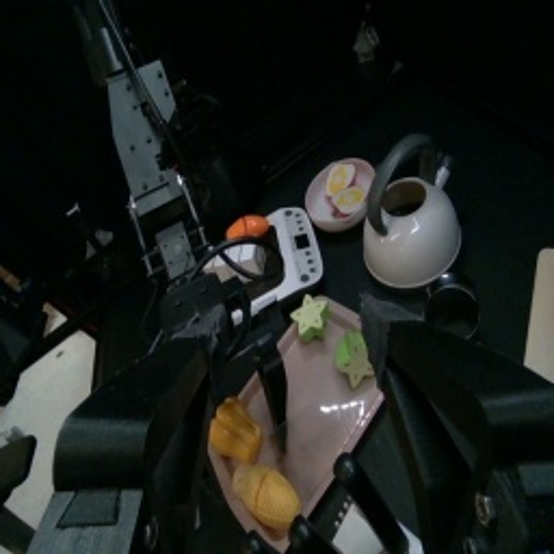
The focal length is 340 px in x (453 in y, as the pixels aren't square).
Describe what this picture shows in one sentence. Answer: A black robot gripper is over a pink tray holding green star-shaped pieces and yellow-orange toy food, with a pale kettle, a pink bowl and a white device with buttons nearby on a dark surface.
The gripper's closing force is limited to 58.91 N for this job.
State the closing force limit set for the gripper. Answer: The gripper's closing force limit is 58.91 N.
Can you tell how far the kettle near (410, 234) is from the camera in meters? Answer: 0.41
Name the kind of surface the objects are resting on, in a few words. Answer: A dark, black tabletop
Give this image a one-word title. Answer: Kitchenware
